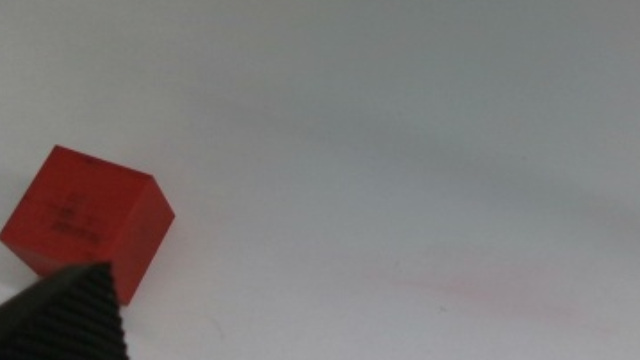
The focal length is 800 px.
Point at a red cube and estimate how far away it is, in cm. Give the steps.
Pixel: (91, 216)
Endpoints: (27, 191), (153, 254)
Apparent size = √((153 − 27)² + (254 − 191)²) = 141 px
Actual size ≈ 6.7 cm
Distance from the camera = focal length × actual size / apparent size = 800 × 6.7 / 141 = 38.0 cm
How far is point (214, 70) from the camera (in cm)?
47.3
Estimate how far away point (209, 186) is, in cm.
43.5
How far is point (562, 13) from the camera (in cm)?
50.9
